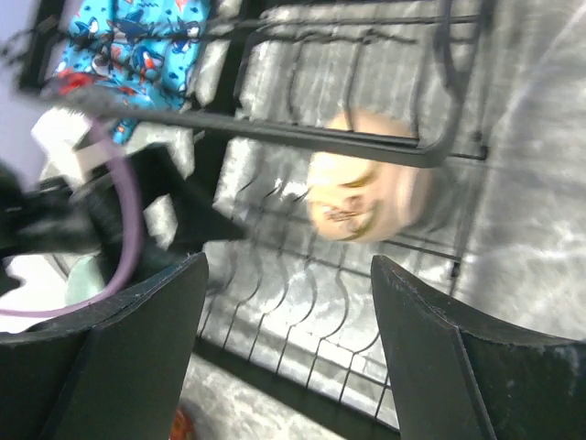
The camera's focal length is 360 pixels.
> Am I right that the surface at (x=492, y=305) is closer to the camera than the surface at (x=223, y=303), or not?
Yep
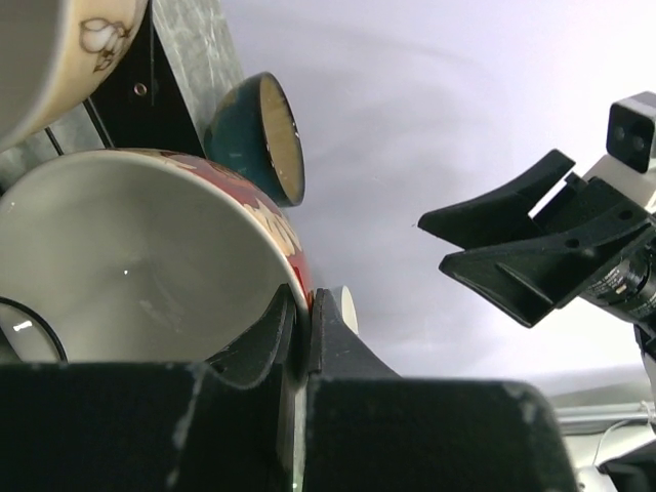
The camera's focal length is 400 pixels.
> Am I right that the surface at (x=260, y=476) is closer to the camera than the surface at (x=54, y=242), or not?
Yep
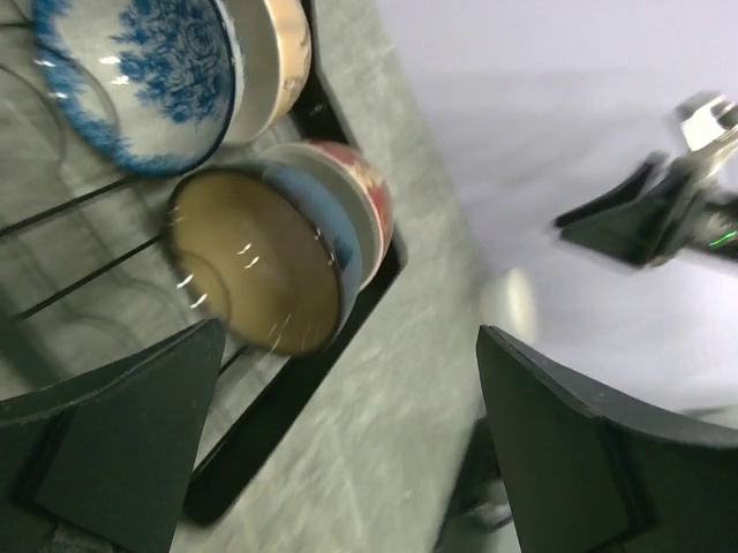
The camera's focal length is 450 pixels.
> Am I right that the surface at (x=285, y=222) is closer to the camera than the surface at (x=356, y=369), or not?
Yep
